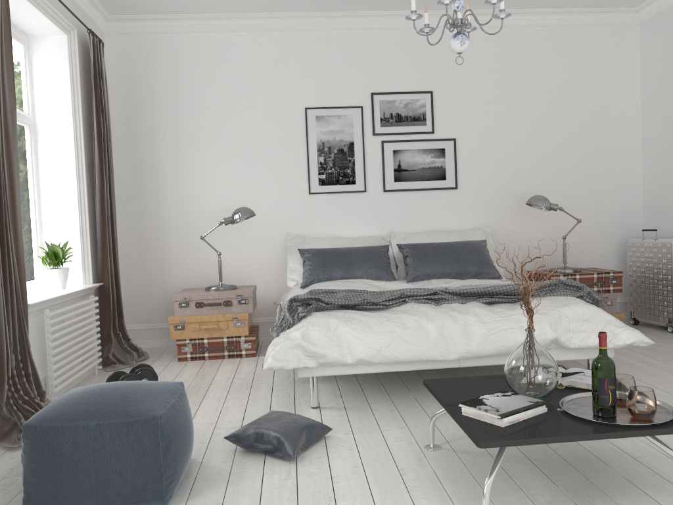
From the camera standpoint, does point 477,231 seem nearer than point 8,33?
No

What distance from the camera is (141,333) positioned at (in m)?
5.43

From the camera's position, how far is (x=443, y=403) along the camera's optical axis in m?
2.35

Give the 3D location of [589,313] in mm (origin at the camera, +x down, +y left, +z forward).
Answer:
(361, -1483, 3421)

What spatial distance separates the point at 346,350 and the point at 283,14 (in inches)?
137

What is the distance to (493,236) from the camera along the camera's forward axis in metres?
5.67

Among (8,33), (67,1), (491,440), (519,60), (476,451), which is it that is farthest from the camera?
(519,60)

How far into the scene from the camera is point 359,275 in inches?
192

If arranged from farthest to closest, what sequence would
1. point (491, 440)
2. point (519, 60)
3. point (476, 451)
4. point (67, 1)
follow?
1. point (519, 60)
2. point (67, 1)
3. point (476, 451)
4. point (491, 440)

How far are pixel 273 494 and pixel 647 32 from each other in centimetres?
553

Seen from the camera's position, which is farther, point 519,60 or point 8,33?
point 519,60

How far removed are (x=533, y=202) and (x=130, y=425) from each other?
404 centimetres

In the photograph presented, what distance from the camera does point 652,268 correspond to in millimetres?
5212

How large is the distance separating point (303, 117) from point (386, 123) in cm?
79

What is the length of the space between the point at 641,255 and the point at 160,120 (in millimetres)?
4591

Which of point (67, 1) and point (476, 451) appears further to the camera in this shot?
point (67, 1)

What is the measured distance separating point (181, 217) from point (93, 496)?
140 inches

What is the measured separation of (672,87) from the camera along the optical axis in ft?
17.2

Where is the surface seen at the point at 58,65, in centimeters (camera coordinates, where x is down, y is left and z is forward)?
(-144, 215, 449)

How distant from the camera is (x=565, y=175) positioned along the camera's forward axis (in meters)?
5.71

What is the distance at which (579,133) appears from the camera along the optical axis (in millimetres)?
5697

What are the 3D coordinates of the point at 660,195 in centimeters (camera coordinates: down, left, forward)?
(-54, -306, 551)

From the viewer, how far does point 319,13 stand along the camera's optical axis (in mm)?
5369
